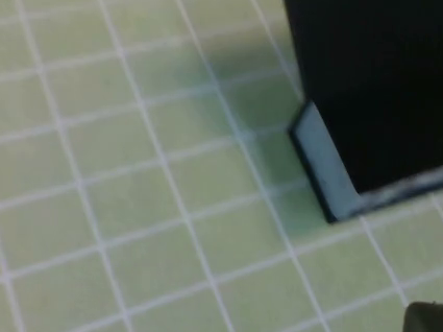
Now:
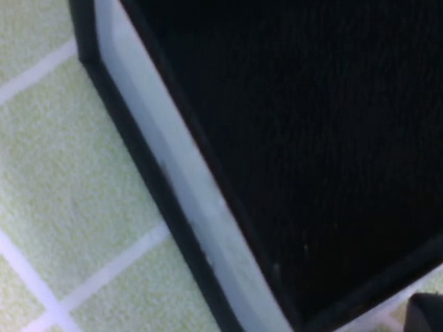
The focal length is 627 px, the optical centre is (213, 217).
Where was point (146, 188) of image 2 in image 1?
[300, 158]
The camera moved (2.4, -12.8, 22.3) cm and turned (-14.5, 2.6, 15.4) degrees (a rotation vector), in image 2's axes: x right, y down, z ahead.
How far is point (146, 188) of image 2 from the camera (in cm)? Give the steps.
Same point in image 1: (300, 158)
Lens distortion: small
Without the rotation = (300, 158) rotated by (14.5, -2.6, -15.4) degrees = (234, -26)
Shift in y = -26 - 188 = -214 px
Pixels from centre = -26 - 217 = -243 px
Depth = (focal length * move down - pixels from centre * move ahead) / shift = (627 * (-12.8) - (-243) * 22.3) / (-214) = (-8025.6 - (-5418.9)) / (-214) = -2606.7 / (-214) = 12.2 cm
